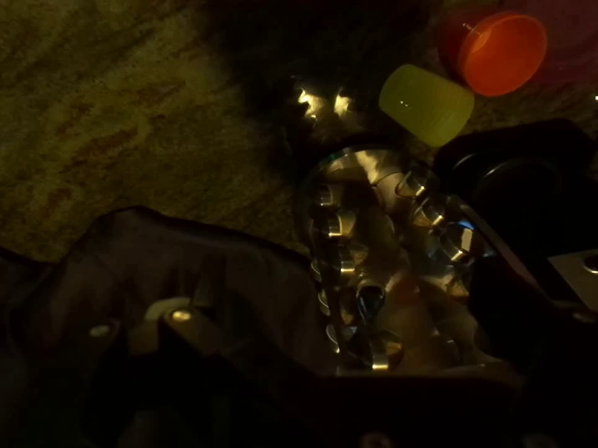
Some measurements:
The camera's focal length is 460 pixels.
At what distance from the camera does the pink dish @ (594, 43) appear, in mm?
526 mm or so.
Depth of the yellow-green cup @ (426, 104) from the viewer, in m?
Somewhere near 0.517 m.
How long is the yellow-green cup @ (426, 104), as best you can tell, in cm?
Best guess, 10.2 cm.
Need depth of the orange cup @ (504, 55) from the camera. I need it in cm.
Depth: 44.8 cm.
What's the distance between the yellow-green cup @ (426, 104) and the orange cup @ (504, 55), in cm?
Around 9.1 cm, point to point.
